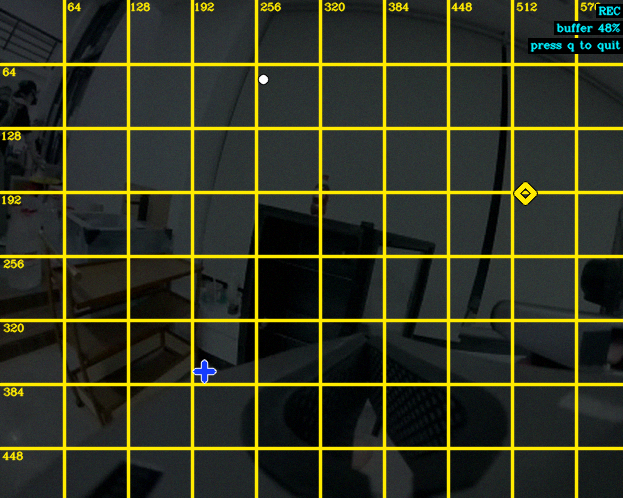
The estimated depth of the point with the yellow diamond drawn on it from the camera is 85.6 cm.
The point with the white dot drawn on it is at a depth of 128.5 cm.
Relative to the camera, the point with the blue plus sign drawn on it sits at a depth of 127.8 cm.
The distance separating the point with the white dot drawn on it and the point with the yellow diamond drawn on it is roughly 184.1 cm.
